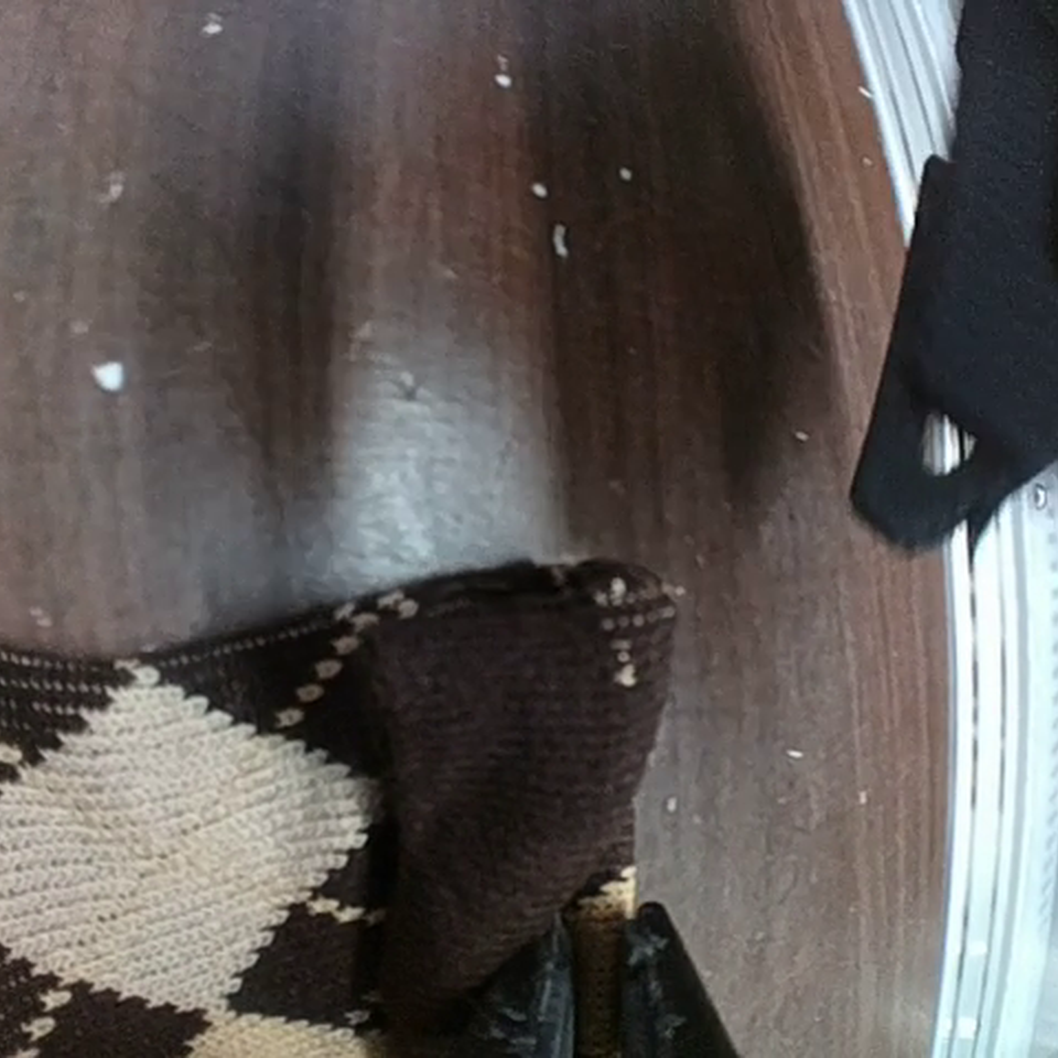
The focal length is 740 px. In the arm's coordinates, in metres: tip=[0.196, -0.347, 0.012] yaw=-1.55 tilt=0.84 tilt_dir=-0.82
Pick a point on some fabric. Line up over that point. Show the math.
Fabric: at (276, 843)
Spot straight below the gripper: (595, 936)
Error right in the picture ≈ -0.042 m
Error up in the picture ≈ 0.019 m
Picture right, in the arm's axes = (cos(yaw), sin(yaw)) = (cos(-1.55), sin(-1.55)) = (0.021, -1.000)
Picture up, in the arm's axes = (-sin(yaw), cos(yaw)) = (1.000, 0.021)
Move = error right * picture right + error up * picture up = -0.042 * (0.021, -1.000) + 0.019 * (1.000, 0.021) = (0.018, 0.042) m
Target = tip + move = (0.196, -0.347) + (0.018, 0.042) = (0.214, -0.305) m
Distance to move = sqrt(0.018^2 + 0.042^2) = 0.046 m
Already lined up (within 0.02 m)? 0.046 >= 0.02, so no
